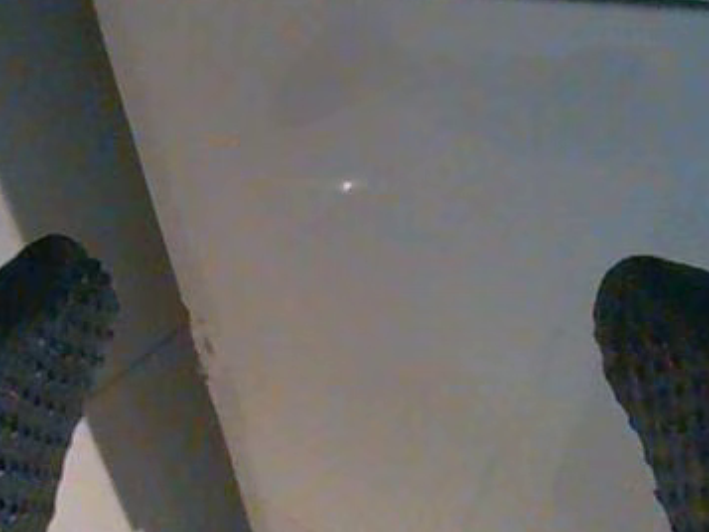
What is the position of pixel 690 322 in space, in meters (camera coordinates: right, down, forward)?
(0.034, 0.006, 0.087)

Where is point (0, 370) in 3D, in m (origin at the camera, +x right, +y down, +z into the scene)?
(-0.032, 0.010, 0.071)

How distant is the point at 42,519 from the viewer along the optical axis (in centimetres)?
8.0

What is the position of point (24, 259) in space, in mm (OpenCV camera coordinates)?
(-38, -1, 89)

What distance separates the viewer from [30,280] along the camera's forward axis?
84 mm

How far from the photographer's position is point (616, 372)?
10.4 centimetres

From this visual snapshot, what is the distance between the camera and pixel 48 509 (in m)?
0.08

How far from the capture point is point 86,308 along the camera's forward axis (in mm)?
92

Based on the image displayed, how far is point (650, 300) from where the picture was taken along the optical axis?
3.73 inches

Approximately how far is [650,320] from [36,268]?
0.225ft

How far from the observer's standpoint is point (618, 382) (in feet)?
0.34

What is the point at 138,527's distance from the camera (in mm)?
896

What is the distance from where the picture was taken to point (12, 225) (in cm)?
67.1
